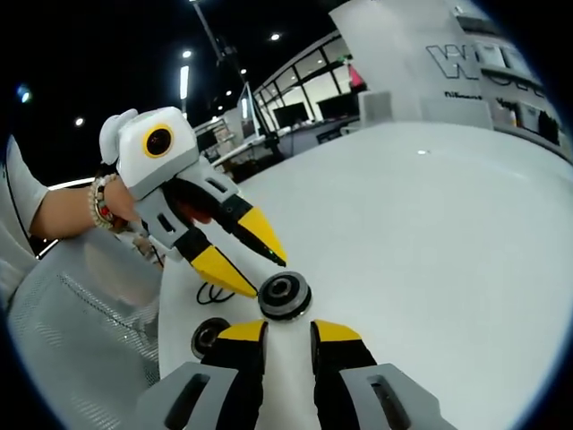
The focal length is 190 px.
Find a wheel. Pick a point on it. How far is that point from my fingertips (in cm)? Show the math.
Where the fingertips would meet: at (294, 314), depth: about 12.5 cm
Wheel: at (285, 296), depth: about 13.6 cm
Ahead = object depth - fingertip depth = 13.6 - 12.5 = 1.1 cm
Right of the fingertips: about -0.7 cm
Down from the fingertips: about -1.0 cm
Total distance = sqrt(ahead^2 + right^2 + down^2) = sqrt(1.1^2 + (-0.7)^2 + (-1.0)^2) = 1.6 cm
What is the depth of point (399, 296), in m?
0.118
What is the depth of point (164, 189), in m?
0.139
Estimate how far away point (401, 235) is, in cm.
16.8
